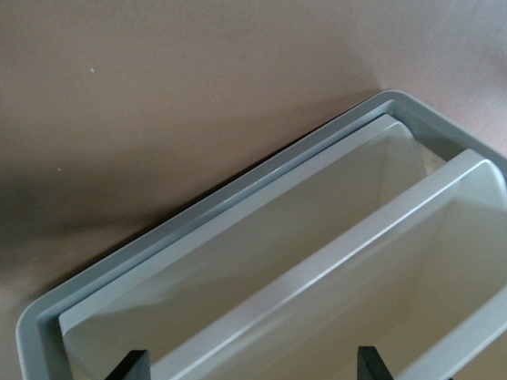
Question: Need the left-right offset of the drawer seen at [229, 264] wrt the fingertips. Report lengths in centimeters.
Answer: About 2.2cm left.

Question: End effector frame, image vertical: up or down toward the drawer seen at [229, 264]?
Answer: Up in the wrist-cam view.

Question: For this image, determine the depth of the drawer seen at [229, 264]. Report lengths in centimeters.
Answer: Close to 23.9cm.

